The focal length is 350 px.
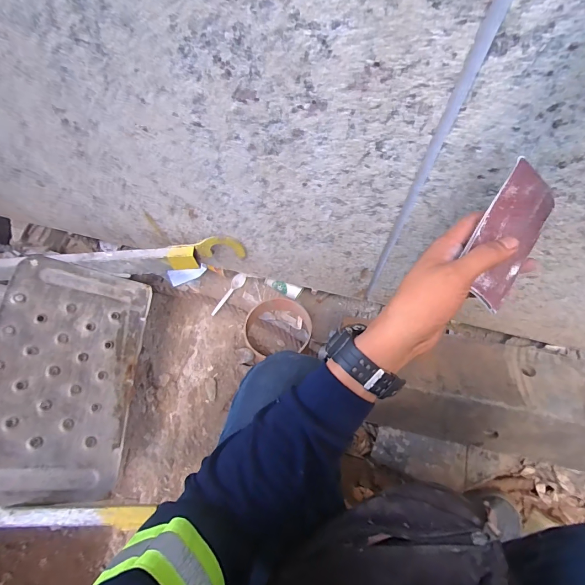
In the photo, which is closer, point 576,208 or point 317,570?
point 317,570

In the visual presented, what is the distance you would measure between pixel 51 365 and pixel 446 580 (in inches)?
25.96

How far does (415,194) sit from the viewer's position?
0.444 meters

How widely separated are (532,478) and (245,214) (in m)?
0.781

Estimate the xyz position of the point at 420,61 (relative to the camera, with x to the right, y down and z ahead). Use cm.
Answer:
(10.9, -19.5, 29.3)

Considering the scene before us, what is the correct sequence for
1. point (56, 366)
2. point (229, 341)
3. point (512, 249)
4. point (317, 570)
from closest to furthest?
point (512, 249)
point (317, 570)
point (56, 366)
point (229, 341)

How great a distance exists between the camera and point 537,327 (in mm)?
708

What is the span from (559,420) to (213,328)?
0.741m

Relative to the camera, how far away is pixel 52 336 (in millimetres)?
632

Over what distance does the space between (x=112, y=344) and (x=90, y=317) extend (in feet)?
0.224

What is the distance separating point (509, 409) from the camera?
2.078ft

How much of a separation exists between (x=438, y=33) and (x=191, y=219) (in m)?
0.497

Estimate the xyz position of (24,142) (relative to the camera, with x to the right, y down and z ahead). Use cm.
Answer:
(-43.8, -24.5, 56.7)

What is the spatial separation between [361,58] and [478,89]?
0.106 metres

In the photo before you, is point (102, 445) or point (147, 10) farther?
point (102, 445)

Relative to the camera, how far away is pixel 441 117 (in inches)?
13.15

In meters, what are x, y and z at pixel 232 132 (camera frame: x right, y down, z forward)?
(-0.073, -0.195, 0.423)

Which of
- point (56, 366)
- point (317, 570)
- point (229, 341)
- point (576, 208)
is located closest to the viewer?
point (317, 570)

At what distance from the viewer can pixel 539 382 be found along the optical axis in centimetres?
66.7

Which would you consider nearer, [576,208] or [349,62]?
[349,62]

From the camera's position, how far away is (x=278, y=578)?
0.993 ft

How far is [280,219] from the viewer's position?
22.72 inches

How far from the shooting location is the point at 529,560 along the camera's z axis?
1.183 feet
